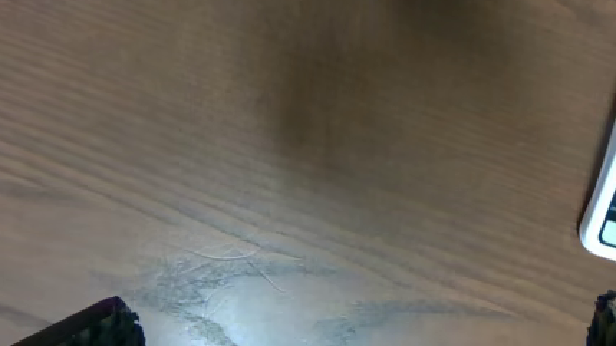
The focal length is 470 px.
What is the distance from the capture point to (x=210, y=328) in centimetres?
26.3

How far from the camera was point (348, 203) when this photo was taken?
26.2cm

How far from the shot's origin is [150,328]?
263 millimetres

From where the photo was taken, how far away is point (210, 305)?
263mm

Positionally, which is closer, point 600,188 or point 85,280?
point 600,188

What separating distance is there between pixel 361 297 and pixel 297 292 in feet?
0.116

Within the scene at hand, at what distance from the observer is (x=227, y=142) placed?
26.3 cm

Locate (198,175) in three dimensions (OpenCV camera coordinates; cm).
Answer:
(-5.8, 0.2, 26.3)

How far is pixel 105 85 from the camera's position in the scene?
0.264 m

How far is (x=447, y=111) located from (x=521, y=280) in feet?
0.356

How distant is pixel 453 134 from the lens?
0.261 metres

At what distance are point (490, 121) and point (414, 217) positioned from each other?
0.072m

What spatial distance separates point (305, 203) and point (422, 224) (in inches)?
2.67

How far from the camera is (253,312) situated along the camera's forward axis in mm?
262

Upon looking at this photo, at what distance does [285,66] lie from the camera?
0.263 metres

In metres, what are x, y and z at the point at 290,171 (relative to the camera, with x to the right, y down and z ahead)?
(-0.009, -0.001, 0.262)

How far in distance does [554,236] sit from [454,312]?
0.075m

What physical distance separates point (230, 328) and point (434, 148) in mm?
151

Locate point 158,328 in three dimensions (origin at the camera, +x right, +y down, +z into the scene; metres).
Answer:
(-0.079, 0.084, 0.263)
